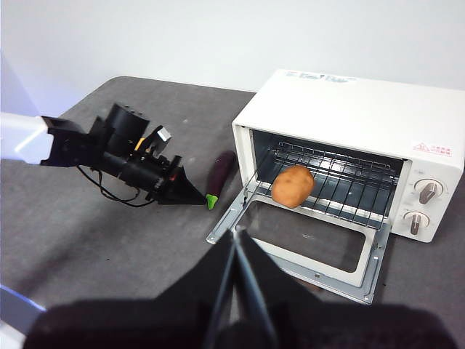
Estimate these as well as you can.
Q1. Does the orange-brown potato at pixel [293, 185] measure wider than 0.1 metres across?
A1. No

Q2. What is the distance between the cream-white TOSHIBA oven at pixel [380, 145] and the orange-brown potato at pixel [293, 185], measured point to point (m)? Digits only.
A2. 0.147

